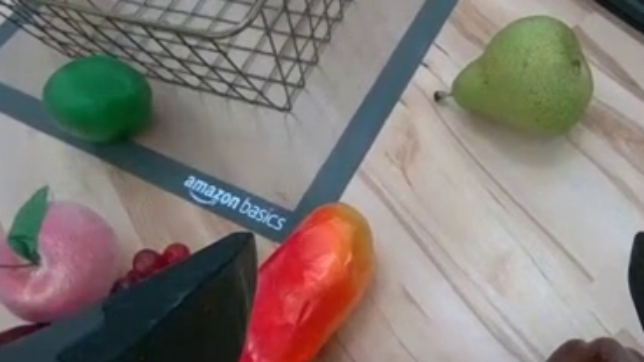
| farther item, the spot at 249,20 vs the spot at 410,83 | spot at 410,83 |
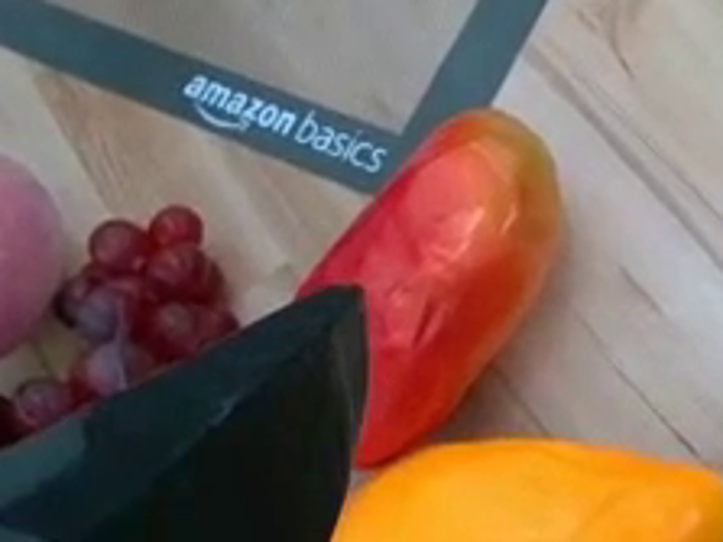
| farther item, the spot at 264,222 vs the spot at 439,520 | spot at 264,222 |
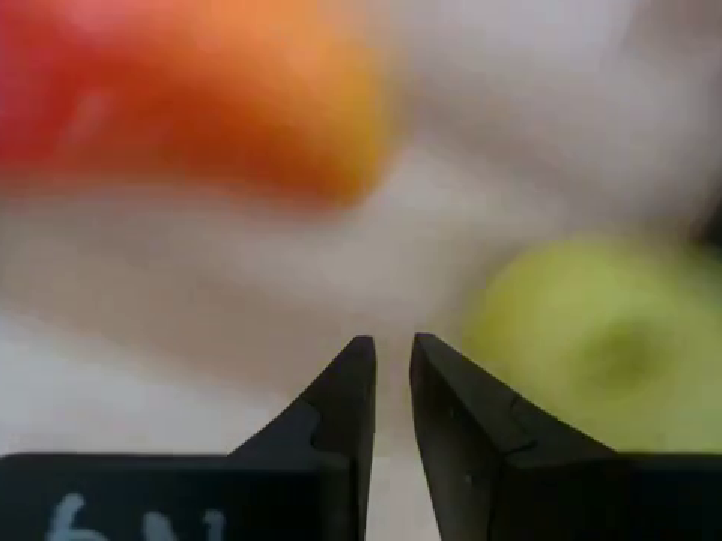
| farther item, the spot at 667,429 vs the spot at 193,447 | spot at 193,447 |
